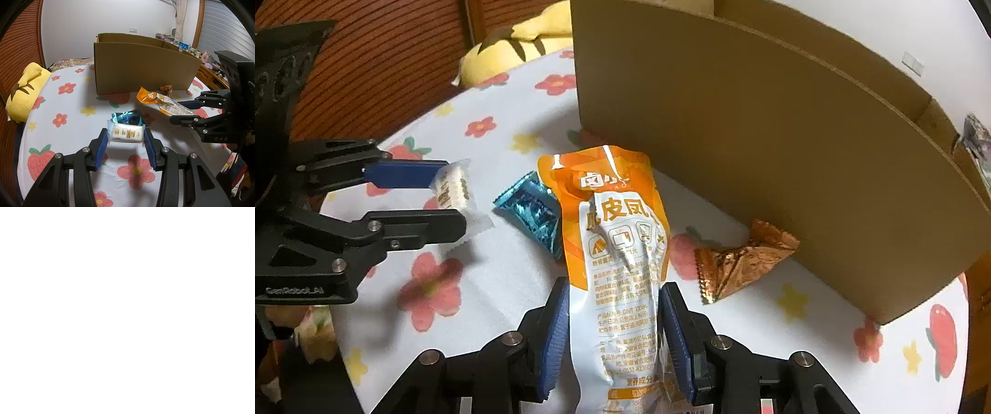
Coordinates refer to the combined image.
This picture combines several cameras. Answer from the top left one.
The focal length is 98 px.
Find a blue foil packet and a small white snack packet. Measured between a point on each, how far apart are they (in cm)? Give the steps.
Blue foil packet: pixel (127, 118), depth ~ 16.9 cm
Small white snack packet: pixel (127, 133), depth ~ 11.4 cm
Offset across the image ~ 1.0 cm
Depth offset = 16.9 - 11.4 = 5.5 cm
Total distance = sqrt(offset across the image**2 + depth offset**2) = sqrt(1.0**2 + 5.5**2) = 5.6 cm
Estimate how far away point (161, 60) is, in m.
0.19
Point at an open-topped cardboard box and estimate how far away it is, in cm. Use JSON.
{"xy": [143, 70], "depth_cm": 20.0}
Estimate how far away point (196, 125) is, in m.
0.11
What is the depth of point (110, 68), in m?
0.18
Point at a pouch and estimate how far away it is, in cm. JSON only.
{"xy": [161, 102], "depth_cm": 15.9}
